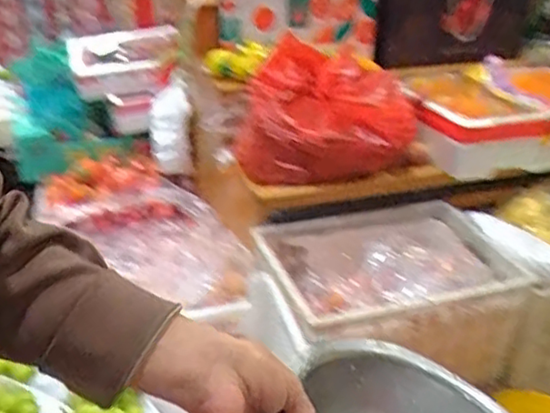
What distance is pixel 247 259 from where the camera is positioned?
59.93 inches

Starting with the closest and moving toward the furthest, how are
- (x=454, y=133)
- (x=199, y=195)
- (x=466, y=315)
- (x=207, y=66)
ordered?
(x=466, y=315)
(x=454, y=133)
(x=207, y=66)
(x=199, y=195)

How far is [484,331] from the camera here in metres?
1.298

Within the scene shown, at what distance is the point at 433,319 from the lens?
49.11 inches

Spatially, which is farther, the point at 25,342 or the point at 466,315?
the point at 466,315

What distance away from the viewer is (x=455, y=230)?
4.778ft

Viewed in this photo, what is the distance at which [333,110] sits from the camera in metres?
1.407

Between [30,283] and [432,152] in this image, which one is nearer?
[30,283]

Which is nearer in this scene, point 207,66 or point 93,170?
point 207,66

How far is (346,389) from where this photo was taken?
590 mm

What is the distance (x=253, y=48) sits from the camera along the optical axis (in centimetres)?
165.9

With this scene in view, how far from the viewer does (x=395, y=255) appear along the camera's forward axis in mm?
1312

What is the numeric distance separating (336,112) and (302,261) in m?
0.342

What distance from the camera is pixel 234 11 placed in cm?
176.1

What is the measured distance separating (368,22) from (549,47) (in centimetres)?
70.6

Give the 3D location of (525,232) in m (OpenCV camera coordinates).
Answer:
(0.552, 0.057, 1.379)

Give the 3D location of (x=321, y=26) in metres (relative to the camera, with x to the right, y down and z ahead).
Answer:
(0.131, -0.506, 1.785)

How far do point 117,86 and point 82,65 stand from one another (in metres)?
0.238

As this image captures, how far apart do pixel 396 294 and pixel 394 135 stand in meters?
0.337

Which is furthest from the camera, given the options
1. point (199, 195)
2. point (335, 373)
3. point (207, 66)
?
point (199, 195)

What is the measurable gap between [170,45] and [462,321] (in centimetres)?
145.4

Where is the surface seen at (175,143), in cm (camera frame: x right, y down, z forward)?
(-32.2, -20.4, 205.7)

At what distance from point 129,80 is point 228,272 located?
104.6 centimetres
